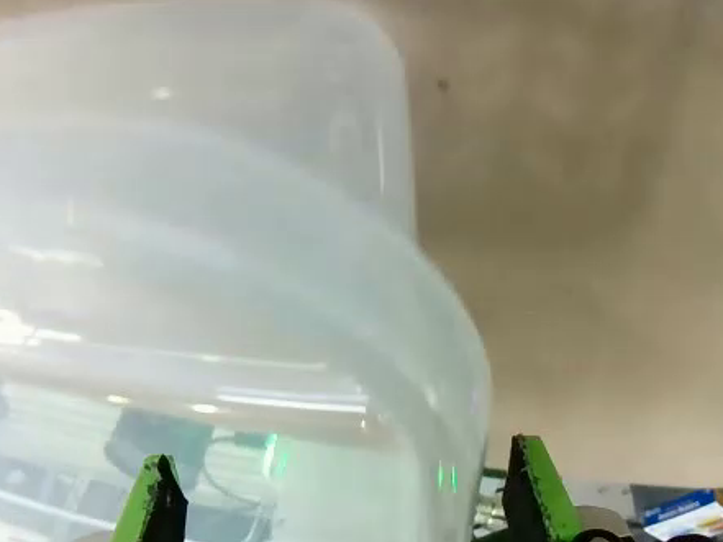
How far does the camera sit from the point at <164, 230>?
18.3 cm

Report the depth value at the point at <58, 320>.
21.7 cm

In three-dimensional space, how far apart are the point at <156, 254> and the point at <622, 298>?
15.1 cm

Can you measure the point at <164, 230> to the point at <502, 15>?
12.0 cm

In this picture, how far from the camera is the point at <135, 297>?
20.2 cm

